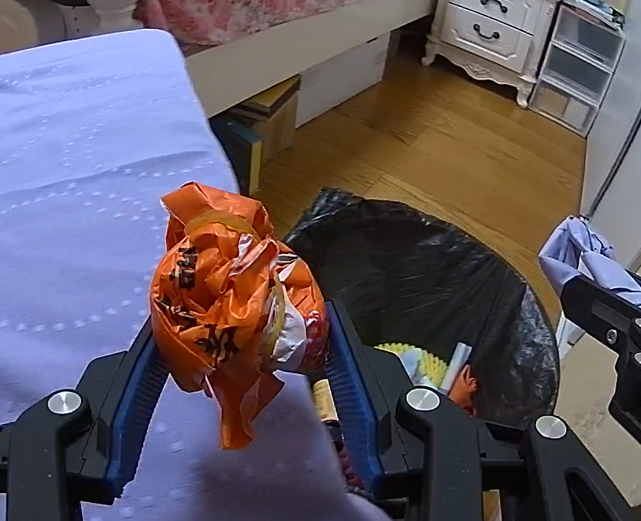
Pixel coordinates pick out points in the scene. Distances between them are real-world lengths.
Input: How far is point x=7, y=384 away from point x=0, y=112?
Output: About 230 mm
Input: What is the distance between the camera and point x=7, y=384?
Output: About 134 mm
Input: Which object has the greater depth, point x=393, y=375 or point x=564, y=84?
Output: Point x=564, y=84
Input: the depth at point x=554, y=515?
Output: About 55 mm
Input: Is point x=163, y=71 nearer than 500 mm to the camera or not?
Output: Yes
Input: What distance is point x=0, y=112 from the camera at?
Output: About 252 mm
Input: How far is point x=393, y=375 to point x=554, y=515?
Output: About 47 mm
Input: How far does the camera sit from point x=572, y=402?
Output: About 606 mm
